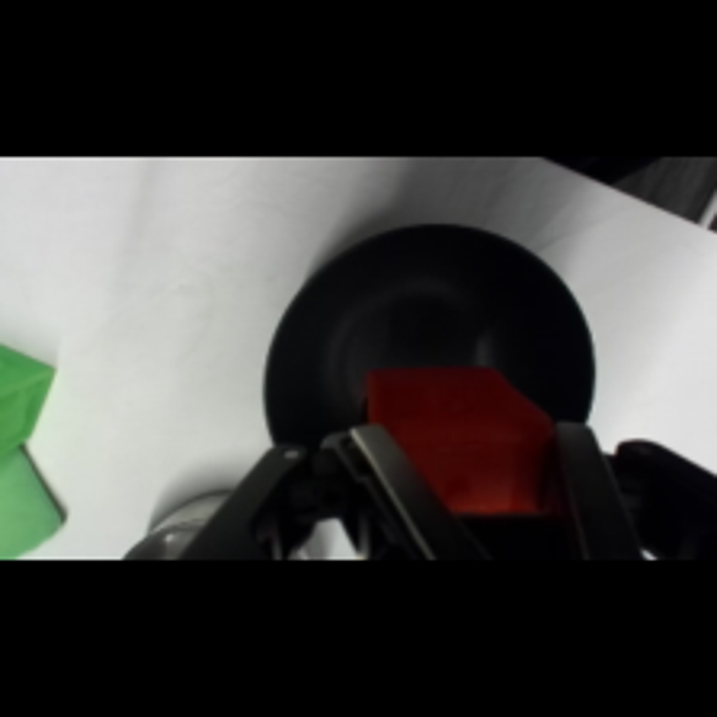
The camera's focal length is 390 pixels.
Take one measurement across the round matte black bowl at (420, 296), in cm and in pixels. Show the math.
Real size ≈ 15.7 cm
Edge pixels: (273, 346), (582, 316)
Size in the image = √((582 − 273)² + (346 − 316)²) = 310 px
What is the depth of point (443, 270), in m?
0.238
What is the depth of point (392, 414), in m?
0.127
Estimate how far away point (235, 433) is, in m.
0.266
